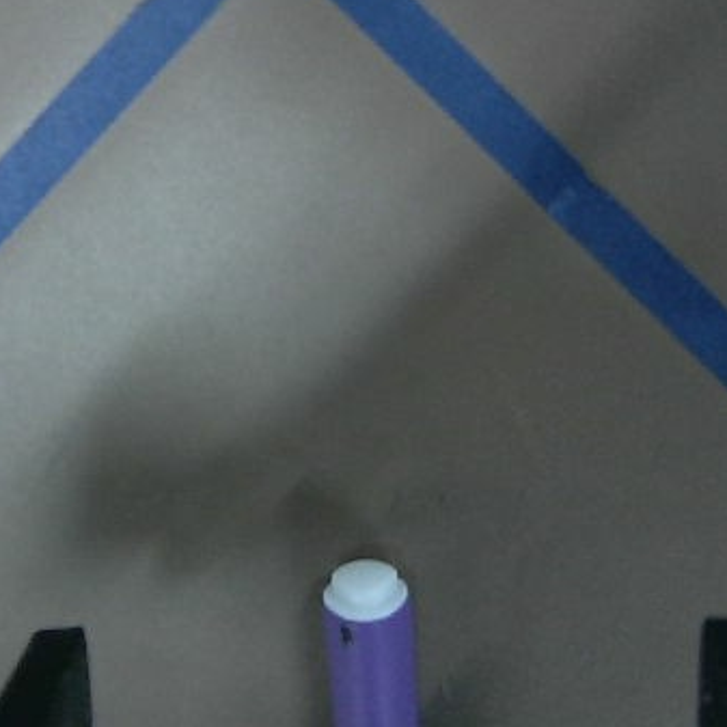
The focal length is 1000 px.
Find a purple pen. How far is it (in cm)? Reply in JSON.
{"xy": [372, 680], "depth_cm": 17.7}
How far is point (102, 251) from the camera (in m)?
0.18
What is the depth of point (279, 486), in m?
0.18
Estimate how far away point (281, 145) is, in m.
0.17
